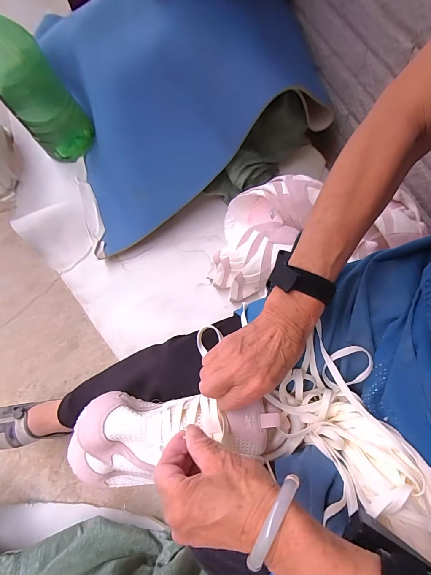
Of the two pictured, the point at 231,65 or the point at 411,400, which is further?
the point at 231,65

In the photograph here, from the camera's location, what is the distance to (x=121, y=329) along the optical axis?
78.2cm

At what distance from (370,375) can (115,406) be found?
0.276m

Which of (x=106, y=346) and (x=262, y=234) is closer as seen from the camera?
(x=262, y=234)

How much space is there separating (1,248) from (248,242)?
73.7 cm

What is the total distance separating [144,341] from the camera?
29.71 inches

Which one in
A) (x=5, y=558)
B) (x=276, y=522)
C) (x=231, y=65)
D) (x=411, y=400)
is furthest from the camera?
(x=231, y=65)

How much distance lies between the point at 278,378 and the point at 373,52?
0.788 metres

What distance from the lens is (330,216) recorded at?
298 mm

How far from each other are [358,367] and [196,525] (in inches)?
9.32

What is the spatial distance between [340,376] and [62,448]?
647 millimetres

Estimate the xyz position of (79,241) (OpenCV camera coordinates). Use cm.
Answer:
(-35.7, -10.3, 94.9)

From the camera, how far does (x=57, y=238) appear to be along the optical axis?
954mm

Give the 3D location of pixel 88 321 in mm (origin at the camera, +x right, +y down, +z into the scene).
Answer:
(-312, 100, 838)

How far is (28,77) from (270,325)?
995 millimetres

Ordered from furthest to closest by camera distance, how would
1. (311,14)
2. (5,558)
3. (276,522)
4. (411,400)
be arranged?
(311,14), (5,558), (411,400), (276,522)

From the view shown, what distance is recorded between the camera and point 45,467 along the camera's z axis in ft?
2.189

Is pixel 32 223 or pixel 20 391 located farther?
pixel 32 223

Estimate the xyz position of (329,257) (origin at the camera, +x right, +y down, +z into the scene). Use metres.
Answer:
(0.108, -0.024, 0.298)

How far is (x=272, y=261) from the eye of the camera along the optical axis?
0.664m

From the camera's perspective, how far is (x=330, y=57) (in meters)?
0.917

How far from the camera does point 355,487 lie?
0.261 m

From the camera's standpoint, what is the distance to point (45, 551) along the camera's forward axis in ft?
1.653
